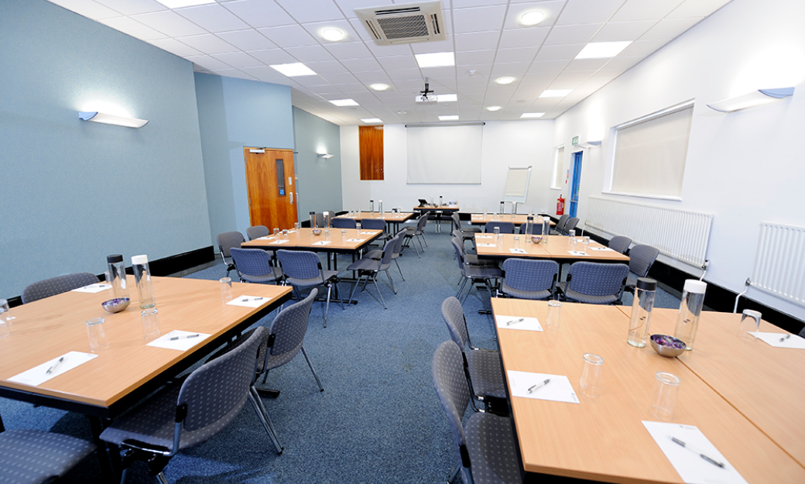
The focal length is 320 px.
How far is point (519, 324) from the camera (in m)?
1.792
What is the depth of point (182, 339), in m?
1.567
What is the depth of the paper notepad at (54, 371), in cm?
132.4
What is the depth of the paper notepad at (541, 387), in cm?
123.3
